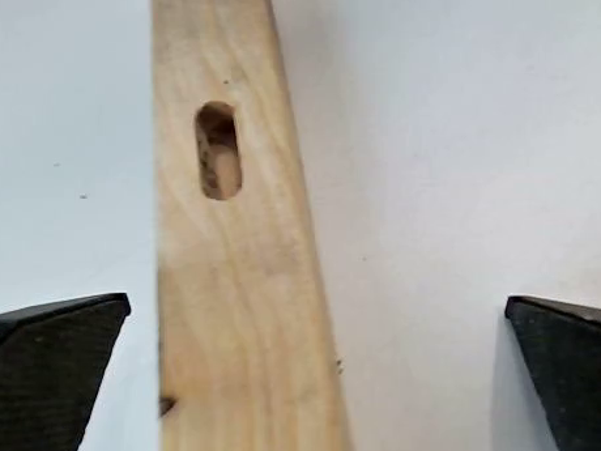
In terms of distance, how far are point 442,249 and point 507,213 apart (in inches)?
0.79

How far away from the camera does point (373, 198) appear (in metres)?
0.114

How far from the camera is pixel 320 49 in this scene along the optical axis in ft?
0.465

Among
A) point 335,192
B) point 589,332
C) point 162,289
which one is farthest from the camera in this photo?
point 335,192

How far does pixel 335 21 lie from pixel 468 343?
115mm

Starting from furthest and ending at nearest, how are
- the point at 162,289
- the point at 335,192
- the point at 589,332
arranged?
the point at 335,192
the point at 162,289
the point at 589,332

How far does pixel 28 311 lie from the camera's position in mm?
72

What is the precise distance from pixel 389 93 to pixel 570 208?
61 millimetres

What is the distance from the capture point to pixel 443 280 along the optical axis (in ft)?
0.330

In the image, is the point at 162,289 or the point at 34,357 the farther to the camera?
the point at 162,289

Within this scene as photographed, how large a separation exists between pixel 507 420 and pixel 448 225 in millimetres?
50

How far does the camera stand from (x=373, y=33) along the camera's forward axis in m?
0.141

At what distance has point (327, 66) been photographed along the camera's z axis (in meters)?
0.138

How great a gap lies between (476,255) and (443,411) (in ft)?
0.133

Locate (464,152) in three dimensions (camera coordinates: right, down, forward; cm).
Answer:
(4.7, -2.1, 11.5)

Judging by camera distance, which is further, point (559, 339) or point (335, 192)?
point (335, 192)

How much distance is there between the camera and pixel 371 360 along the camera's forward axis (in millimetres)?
94

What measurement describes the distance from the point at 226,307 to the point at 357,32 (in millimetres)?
106

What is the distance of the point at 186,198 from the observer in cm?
9.0

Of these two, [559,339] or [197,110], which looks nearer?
[559,339]

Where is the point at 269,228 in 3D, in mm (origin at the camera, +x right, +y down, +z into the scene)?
(-6, 1, 83)

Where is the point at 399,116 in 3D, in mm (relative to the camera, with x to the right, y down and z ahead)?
(30, -32, 124)

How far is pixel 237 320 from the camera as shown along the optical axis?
0.084 metres
